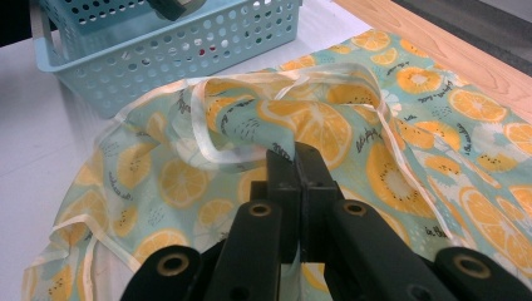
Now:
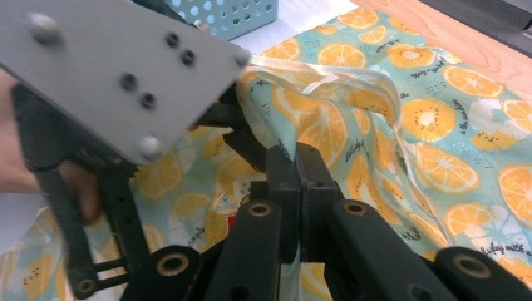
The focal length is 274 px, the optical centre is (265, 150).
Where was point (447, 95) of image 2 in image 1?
[452, 120]
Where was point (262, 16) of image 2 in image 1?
[283, 36]
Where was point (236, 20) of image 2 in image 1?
[259, 40]
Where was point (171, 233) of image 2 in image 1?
[196, 239]
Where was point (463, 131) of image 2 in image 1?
[467, 152]
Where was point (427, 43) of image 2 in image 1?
[436, 65]
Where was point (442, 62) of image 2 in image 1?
[448, 85]
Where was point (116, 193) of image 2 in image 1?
moved
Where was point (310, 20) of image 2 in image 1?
[326, 40]
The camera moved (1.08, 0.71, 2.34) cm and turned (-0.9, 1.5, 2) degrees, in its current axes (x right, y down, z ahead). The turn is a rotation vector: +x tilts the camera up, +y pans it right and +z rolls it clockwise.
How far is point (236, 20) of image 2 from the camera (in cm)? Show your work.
Same point in image 1: (259, 40)
Lens distortion: small
Without the rotation = (259, 40) rotated by (0.9, -1.5, -2) degrees = (248, 35)
Disparity in y = 35 - 20 = 15 px
Pixels from centre = 35 - 150 = -115 px
Depth = (focal length × move down - pixels from centre × move ahead) / disparity = (274 × 0.71 - (-115) × 2.34) / 15 = (194.54 - (-269.1)) / 15 = 463.64 / 15 = 30.9 cm
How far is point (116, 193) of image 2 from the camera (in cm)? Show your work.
Same point in image 1: it moved, so can't triangulate
Depth by eye ≈ 9.6 cm
